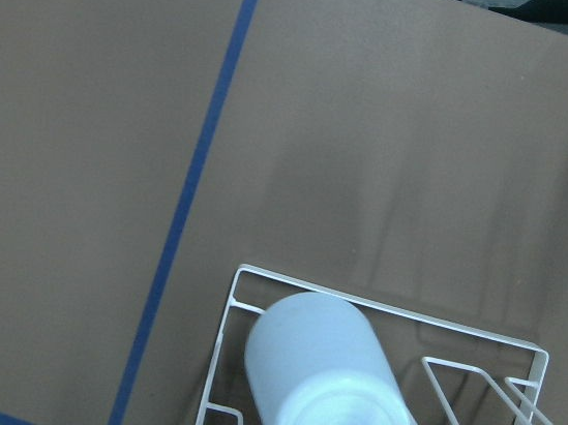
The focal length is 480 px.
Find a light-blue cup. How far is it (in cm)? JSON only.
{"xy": [318, 368], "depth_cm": 19.7}
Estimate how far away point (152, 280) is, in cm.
35.6
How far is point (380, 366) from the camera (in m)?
0.21
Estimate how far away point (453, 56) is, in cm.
34.2
